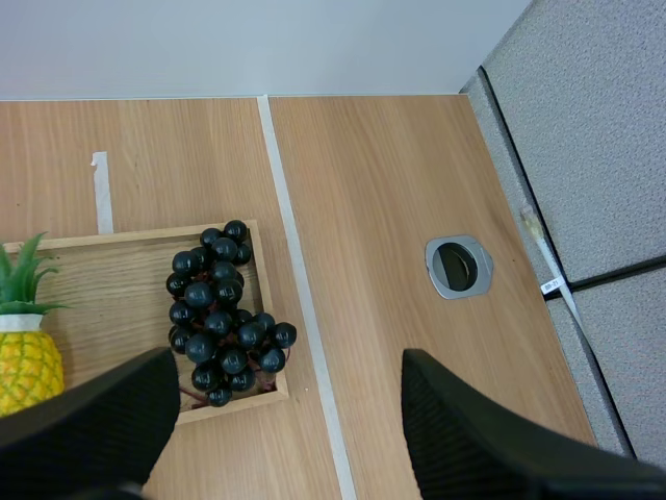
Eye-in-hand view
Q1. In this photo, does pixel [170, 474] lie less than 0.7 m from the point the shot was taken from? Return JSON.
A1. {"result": true}

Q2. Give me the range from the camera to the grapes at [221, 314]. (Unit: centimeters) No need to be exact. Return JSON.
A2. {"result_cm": 30}

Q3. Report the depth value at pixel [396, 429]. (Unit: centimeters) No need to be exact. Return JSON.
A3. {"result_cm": 37}

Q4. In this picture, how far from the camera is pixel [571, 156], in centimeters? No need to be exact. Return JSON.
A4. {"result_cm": 39}

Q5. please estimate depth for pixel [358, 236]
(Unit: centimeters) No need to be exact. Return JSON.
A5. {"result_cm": 42}

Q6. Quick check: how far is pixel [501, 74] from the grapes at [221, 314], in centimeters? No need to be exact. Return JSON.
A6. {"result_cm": 40}

